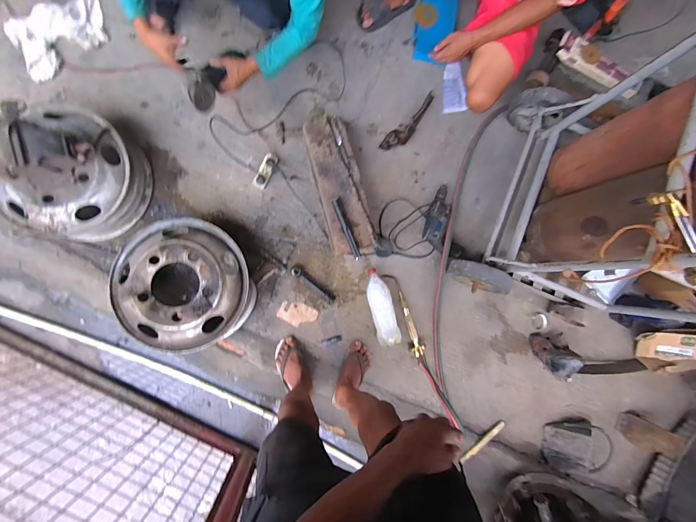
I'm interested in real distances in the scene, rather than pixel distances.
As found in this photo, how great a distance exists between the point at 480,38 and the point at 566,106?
1.351ft

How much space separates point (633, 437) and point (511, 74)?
5.497ft

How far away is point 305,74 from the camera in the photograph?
1.380m

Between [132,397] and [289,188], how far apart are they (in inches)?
39.12

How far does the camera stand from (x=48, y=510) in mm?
703

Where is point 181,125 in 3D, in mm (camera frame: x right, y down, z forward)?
(-684, -557, 1323)

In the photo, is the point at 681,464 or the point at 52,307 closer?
the point at 52,307

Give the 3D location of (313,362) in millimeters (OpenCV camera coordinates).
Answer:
(-139, 413, 1303)

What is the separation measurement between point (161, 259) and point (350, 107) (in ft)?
3.131

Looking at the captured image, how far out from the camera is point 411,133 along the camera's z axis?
4.496 ft

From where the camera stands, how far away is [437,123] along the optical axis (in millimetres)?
1404

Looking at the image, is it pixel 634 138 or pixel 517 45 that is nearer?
pixel 634 138

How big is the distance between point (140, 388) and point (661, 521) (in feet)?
7.406

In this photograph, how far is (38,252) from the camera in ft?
4.059

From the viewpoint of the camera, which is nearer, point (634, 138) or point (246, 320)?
point (634, 138)

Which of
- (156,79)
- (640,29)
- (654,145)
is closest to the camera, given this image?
(654,145)

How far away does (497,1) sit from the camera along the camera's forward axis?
3.624ft

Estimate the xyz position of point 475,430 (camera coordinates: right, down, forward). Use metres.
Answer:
(0.541, 0.720, 1.353)

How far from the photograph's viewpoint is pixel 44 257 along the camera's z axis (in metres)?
1.230

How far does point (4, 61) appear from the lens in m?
1.350

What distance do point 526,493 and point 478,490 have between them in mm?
188

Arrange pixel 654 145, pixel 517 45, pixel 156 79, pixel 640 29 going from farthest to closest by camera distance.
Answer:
pixel 640 29 → pixel 156 79 → pixel 517 45 → pixel 654 145

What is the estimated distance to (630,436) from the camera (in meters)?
1.464
